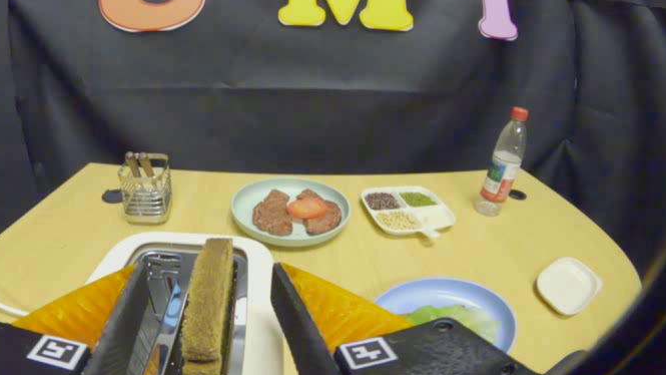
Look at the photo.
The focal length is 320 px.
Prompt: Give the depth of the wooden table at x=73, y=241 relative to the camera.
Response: About 36.6 cm.

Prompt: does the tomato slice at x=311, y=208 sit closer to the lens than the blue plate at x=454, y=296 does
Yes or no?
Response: No.

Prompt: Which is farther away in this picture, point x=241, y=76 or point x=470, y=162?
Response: Point x=470, y=162.

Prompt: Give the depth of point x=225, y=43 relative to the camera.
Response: About 65.6 cm.

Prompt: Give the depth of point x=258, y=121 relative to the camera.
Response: About 76.3 cm.

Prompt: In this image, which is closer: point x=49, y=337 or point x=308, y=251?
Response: Point x=49, y=337.

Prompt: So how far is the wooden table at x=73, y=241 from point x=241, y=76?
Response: About 56.0 cm.

